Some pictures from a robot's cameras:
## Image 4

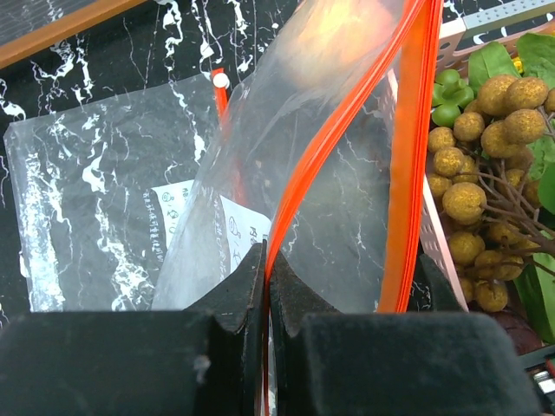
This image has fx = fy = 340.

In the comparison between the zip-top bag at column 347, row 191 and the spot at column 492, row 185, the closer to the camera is the spot at column 492, row 185.
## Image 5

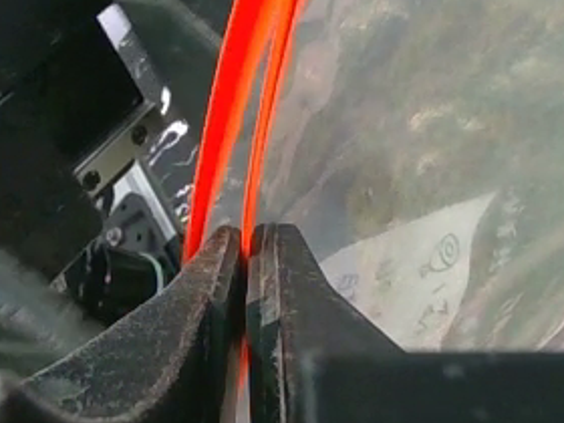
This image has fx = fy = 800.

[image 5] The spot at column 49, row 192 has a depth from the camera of 202 mm.
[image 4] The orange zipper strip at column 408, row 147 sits 117 mm from the camera.
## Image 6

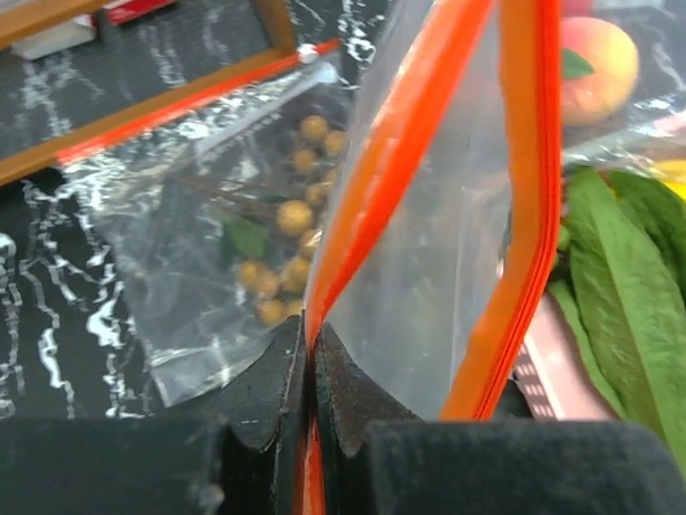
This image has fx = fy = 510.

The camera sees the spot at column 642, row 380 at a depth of 353 mm.
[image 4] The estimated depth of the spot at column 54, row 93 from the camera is 395 mm.
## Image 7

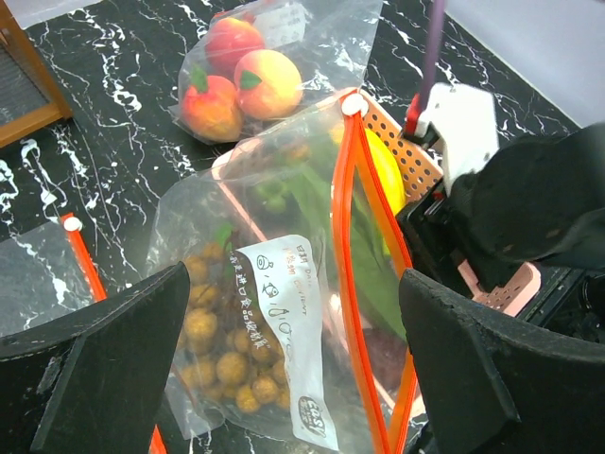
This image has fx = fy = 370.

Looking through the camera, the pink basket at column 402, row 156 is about 429 mm away.
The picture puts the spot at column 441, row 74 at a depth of 578 mm.
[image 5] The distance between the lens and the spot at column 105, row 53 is 220 mm.
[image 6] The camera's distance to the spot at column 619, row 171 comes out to 374 mm.
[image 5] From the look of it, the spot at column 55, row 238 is 205 mm from the camera.
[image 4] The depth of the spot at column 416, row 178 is 118 mm.
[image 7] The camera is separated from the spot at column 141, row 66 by 501 mm.
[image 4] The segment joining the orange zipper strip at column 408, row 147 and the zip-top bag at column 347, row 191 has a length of 220 mm.
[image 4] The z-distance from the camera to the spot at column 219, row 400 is 45 mm.
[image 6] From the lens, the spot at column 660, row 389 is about 347 mm away.
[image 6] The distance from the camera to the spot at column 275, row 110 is 416 mm.
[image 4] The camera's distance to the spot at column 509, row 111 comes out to 221 mm.
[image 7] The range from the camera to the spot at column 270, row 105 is 400 mm.
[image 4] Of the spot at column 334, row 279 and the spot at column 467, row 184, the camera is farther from the spot at column 334, row 279.
